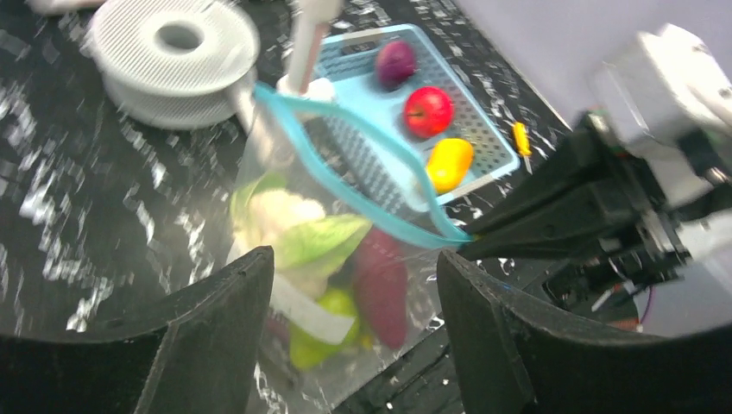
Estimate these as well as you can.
what depth is the point at (469, 325) at
[a] 22.6 cm [b] 5.1 cm [c] 10.7 cm [d] 2.4 cm
c
What's the distance to the point at (224, 340) from the camera position?
[a] 9.6 cm [b] 36.0 cm [c] 18.5 cm [d] 69.7 cm
a
Is it the point at (683, 217) or the point at (532, 304) that's farther from the camera?
[a] the point at (683, 217) [b] the point at (532, 304)
a
Work out how far the point at (149, 147) is from the camera's viewpoint.
[a] 97.6 cm [b] 408.7 cm [c] 47.7 cm [d] 199.7 cm
c
